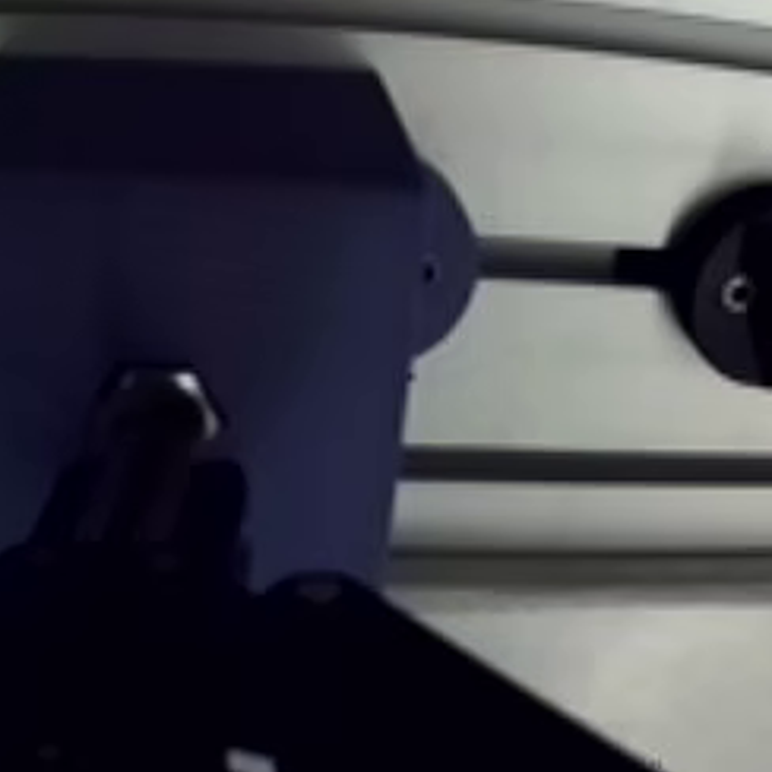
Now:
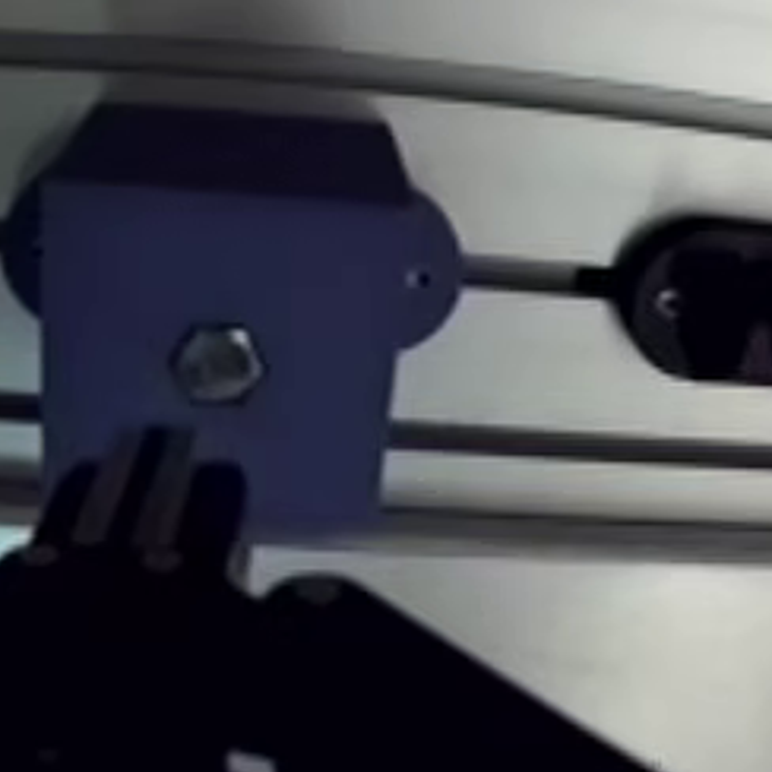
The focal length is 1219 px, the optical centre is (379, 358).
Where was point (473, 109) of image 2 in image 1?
[485, 49]
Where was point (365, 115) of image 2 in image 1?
[347, 61]
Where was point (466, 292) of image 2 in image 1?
[483, 285]
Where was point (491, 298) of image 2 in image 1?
[513, 292]
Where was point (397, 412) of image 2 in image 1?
[408, 438]
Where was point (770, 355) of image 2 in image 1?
out of view
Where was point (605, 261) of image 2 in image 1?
[656, 240]
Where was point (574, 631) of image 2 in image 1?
[612, 687]
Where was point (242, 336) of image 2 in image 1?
[188, 373]
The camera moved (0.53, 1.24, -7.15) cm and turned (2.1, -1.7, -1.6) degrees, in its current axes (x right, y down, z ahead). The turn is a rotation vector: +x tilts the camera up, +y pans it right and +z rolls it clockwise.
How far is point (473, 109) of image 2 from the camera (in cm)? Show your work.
Same point in image 1: (485, 49)
Lens distortion: too large to triangulate
Depth ≈ 30.2 cm
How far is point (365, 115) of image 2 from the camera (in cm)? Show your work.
Same point in image 1: (347, 61)
Lens distortion: too large to triangulate
Depth ≈ 30.2 cm
